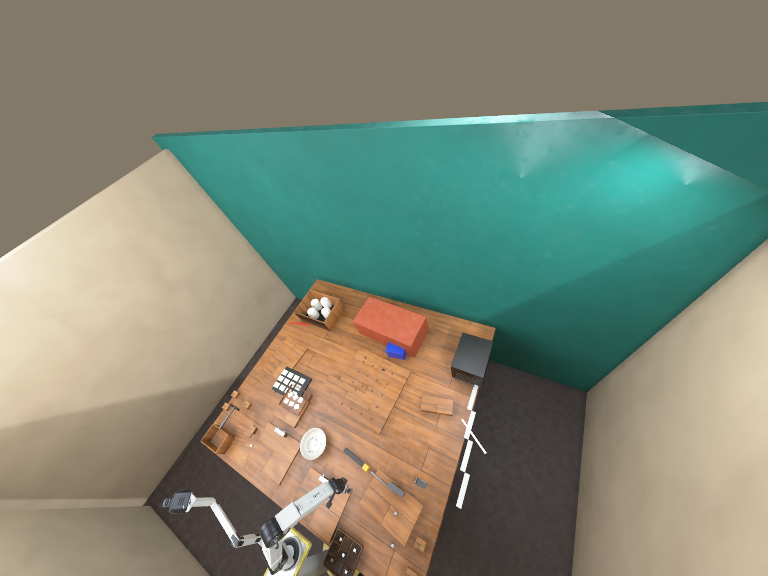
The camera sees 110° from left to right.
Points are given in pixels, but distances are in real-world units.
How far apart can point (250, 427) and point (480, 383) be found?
180.8 cm

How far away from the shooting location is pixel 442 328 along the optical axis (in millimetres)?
2297

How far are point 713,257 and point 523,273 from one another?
0.724 m

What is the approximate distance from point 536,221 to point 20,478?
12.504ft

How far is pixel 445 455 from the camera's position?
1754mm

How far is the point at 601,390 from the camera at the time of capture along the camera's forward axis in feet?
6.882

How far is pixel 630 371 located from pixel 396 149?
1.975 metres

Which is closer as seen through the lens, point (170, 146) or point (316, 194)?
point (316, 194)

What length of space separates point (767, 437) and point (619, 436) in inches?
40.07

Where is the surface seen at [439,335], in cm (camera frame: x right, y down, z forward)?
(46.6, 39.9, 226.6)

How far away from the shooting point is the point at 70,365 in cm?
203.5

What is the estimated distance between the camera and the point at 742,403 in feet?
2.960

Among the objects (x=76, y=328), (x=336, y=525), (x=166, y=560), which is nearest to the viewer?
(x=336, y=525)

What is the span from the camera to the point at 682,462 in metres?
1.097

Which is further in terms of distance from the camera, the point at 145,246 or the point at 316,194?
the point at 145,246

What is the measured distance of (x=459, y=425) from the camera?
1837 millimetres

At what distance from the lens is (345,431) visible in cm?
198.7

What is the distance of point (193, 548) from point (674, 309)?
3999 mm

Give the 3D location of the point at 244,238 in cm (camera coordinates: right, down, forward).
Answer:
(-157.3, -55.8, 304.0)

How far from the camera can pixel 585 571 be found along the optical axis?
1.642 meters

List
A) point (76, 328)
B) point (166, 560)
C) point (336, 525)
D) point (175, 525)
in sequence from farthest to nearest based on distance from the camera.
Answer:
point (175, 525)
point (166, 560)
point (76, 328)
point (336, 525)

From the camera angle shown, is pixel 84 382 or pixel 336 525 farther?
pixel 84 382

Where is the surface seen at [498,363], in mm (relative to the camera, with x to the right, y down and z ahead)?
(1161, 765, 2733)
